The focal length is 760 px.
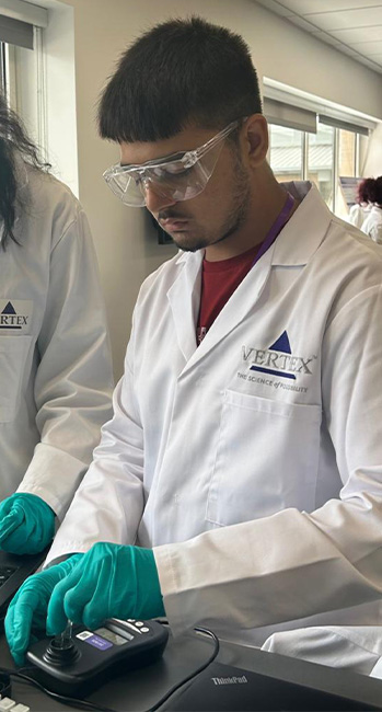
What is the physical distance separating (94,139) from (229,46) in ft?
7.90

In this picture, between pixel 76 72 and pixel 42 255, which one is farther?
pixel 76 72

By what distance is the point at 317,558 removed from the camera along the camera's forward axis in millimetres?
978

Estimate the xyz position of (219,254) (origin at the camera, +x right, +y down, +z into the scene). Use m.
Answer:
(0.05, -0.18, 1.35)

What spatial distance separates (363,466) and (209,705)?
379 millimetres

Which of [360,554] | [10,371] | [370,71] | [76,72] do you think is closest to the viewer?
[360,554]

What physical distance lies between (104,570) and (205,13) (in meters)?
4.08

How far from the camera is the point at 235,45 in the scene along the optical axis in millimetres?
1188

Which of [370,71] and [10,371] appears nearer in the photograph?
[10,371]

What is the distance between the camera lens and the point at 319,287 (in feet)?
3.77

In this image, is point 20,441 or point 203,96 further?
point 20,441

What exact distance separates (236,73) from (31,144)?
678mm

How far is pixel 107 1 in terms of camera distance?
355 centimetres

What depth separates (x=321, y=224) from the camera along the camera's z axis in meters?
1.23

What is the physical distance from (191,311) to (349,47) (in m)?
5.73

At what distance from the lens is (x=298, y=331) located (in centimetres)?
115

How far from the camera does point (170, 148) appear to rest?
1.12m

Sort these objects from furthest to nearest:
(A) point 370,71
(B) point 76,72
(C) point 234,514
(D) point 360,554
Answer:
(A) point 370,71 → (B) point 76,72 → (C) point 234,514 → (D) point 360,554

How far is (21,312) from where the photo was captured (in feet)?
5.35

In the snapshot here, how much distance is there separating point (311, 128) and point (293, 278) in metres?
5.58

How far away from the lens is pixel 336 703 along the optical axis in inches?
32.5

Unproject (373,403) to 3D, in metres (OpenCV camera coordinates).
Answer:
(0.25, 0.06, 1.03)

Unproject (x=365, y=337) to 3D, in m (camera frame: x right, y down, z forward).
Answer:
(0.24, -0.03, 1.06)
